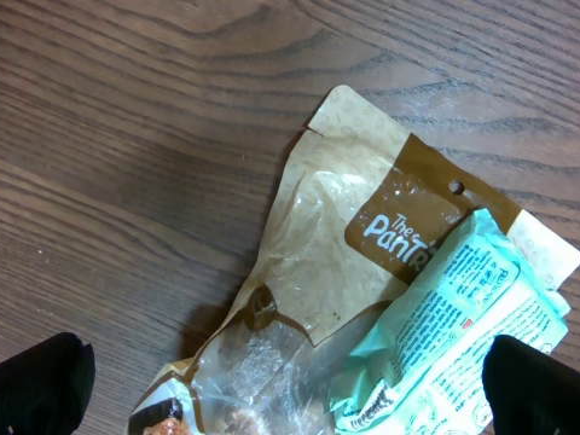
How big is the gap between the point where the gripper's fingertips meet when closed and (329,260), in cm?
9.4

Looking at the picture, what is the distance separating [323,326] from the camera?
187 mm

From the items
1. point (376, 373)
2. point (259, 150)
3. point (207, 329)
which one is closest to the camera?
point (376, 373)

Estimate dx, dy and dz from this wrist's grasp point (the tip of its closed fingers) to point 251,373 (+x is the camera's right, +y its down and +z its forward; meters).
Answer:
(-0.014, 0.042, 0.094)

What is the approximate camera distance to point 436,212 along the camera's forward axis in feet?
0.614

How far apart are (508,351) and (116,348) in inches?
8.40

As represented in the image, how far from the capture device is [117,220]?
0.691 ft

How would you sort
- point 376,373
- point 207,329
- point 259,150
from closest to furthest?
point 376,373 < point 259,150 < point 207,329

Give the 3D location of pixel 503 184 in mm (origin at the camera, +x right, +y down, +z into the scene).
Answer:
(106, -17, 199)

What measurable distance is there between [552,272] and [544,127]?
74mm

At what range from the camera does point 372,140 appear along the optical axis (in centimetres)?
19.2

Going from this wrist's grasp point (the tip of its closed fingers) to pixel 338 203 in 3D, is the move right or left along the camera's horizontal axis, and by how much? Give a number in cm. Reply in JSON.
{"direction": "right", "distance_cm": 2.7}

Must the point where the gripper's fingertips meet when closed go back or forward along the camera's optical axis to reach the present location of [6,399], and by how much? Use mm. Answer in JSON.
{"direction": "back", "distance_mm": 29}

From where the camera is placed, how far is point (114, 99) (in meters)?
0.196

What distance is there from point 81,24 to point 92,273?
0.431 feet

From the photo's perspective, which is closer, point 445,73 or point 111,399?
point 445,73

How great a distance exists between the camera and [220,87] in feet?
0.633

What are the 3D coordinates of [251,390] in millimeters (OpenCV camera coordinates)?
(-19, 86, 193)

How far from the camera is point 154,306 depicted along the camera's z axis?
0.222 meters

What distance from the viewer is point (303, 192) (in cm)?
18.1

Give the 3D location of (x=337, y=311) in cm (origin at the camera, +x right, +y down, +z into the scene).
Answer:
(2.3, 4.5, 18.8)

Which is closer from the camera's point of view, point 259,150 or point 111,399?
point 259,150

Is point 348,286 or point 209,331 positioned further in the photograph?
point 209,331

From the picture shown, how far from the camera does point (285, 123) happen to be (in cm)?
19.6

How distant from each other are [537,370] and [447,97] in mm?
145

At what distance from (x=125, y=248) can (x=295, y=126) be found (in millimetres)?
115

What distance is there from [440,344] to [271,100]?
0.138 m
